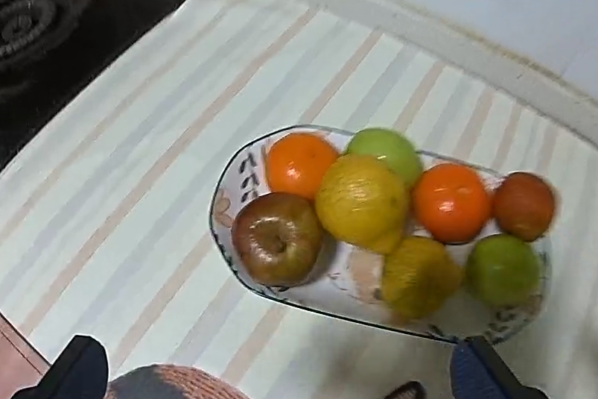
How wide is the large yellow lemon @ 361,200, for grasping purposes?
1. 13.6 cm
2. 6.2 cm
2.
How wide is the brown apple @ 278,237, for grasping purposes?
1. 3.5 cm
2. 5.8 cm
2.
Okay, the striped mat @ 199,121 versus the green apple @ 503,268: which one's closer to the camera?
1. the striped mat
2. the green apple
2.
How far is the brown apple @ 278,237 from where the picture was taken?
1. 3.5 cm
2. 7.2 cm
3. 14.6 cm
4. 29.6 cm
4.
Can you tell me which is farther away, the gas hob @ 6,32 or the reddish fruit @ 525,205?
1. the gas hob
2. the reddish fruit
1.
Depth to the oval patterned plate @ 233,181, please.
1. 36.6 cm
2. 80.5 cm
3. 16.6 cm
1.
